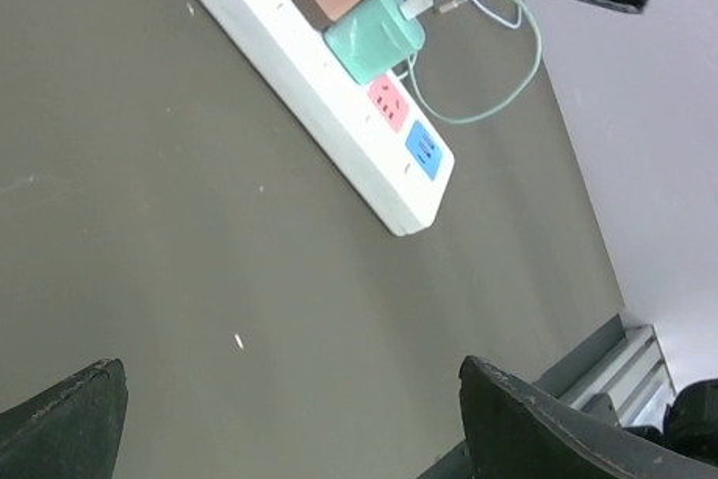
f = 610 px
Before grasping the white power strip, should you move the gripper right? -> yep
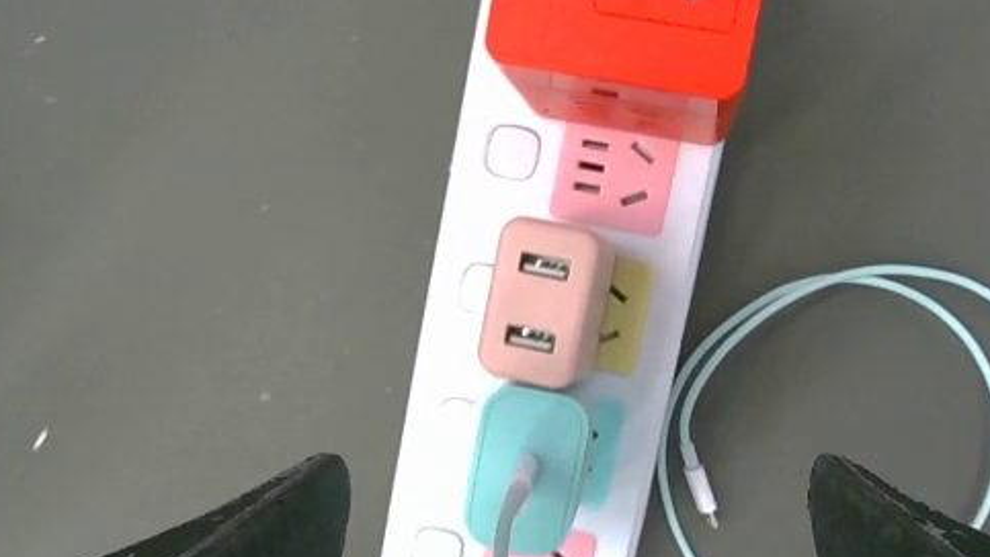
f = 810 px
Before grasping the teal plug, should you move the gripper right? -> nope
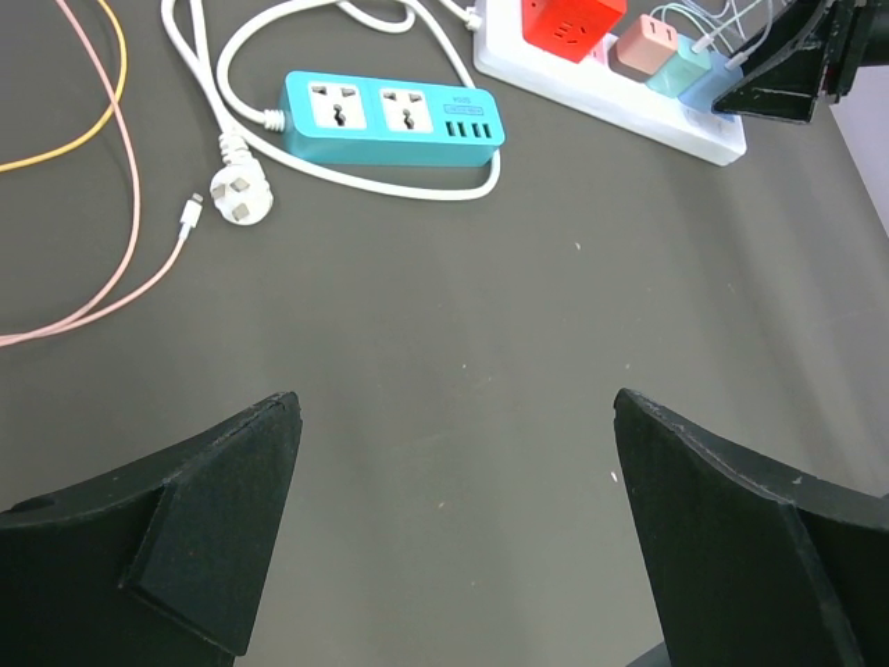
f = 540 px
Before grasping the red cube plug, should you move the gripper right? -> yep
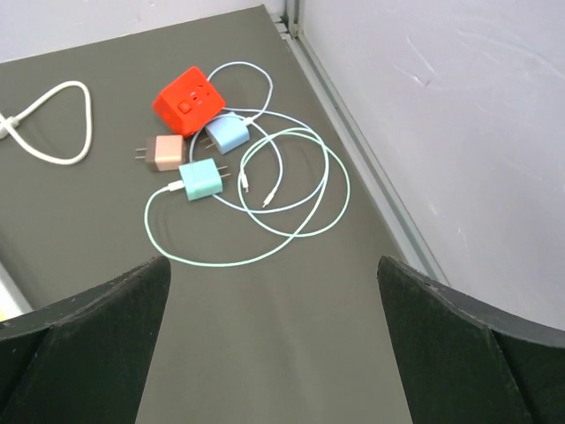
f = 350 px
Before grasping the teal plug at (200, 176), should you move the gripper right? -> nope
